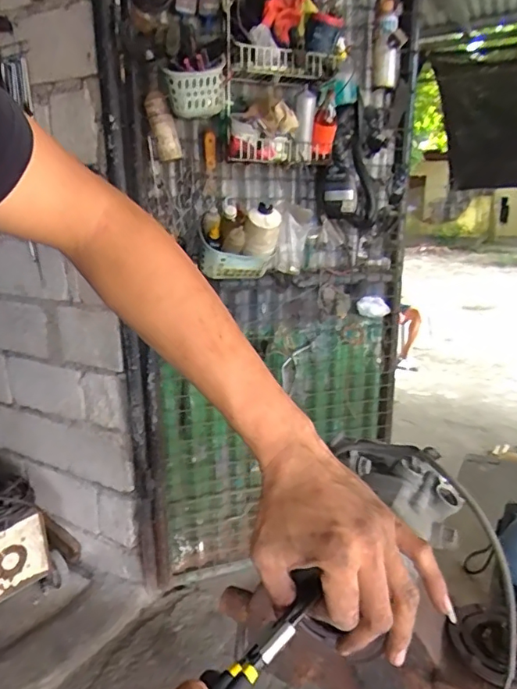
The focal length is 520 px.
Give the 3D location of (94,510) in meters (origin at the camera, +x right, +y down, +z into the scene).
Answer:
(-0.573, 0.580, 1.801)

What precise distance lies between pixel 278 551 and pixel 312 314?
4.462ft

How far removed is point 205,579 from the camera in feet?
5.815

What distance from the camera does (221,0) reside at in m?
1.308

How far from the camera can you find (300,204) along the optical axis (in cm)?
160.7

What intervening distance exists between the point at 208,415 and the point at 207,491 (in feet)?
0.907

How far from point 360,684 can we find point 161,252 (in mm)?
448

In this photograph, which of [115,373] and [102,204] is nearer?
[102,204]

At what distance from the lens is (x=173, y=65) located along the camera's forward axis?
123.5 cm

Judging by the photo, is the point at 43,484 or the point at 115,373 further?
the point at 43,484

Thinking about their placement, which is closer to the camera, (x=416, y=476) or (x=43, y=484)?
(x=416, y=476)

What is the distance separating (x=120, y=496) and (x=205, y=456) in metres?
0.315

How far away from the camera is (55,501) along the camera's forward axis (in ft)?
6.293

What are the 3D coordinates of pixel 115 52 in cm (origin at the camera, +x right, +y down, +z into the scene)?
(-36.7, -75.1, 133.2)

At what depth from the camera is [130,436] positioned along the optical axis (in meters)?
1.640

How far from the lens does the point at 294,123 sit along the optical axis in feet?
4.411

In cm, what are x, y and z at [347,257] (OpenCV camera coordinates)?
(29.0, -28.5, 169.5)

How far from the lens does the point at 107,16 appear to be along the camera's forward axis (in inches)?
51.40

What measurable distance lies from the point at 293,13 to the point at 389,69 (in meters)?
0.372

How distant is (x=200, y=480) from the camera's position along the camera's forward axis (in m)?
1.726

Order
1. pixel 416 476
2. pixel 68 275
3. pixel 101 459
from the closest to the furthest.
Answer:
1. pixel 416 476
2. pixel 68 275
3. pixel 101 459

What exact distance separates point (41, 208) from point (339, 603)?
1.084 feet

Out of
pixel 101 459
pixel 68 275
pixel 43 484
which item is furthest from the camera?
pixel 43 484
